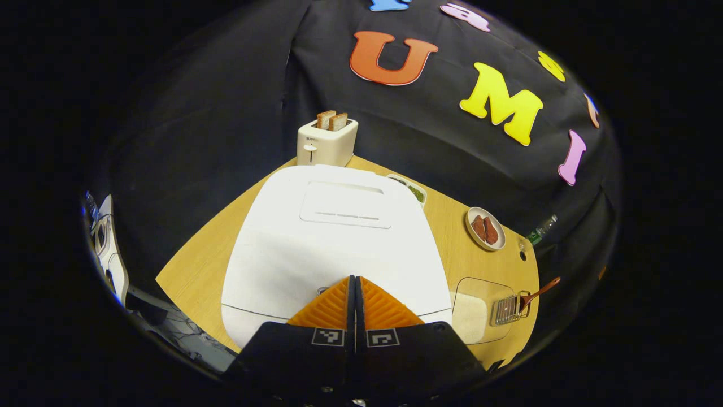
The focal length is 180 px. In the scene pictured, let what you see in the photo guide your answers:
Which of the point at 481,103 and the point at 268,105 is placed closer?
the point at 481,103

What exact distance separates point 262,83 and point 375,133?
1.630ft

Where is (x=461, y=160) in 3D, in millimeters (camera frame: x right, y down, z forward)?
(380, -194, 584)

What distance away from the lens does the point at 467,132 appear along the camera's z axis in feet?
1.666

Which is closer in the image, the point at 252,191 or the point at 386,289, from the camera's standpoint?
the point at 386,289

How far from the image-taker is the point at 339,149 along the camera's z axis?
1.436 ft

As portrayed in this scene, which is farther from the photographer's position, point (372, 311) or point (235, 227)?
point (235, 227)

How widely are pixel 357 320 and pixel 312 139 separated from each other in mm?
414

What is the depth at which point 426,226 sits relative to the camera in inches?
8.03

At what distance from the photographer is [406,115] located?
1.763 feet

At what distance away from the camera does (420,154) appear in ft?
2.035

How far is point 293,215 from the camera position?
7.02 inches

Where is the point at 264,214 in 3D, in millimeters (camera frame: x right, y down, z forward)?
(-101, 10, 169)

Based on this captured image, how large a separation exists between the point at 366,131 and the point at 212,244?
2.039ft

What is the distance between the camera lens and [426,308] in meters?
0.127

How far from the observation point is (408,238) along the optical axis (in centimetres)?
18.6

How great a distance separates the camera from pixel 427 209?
50.9 centimetres

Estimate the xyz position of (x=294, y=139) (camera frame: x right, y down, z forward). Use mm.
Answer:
(-296, -334, 712)

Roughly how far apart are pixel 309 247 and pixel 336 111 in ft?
2.031

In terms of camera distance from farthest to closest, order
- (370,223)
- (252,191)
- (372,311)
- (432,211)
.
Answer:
(432,211) > (252,191) > (370,223) > (372,311)

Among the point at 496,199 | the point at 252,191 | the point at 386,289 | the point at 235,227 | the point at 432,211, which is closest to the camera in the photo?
the point at 386,289

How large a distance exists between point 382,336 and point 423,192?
0.533 metres
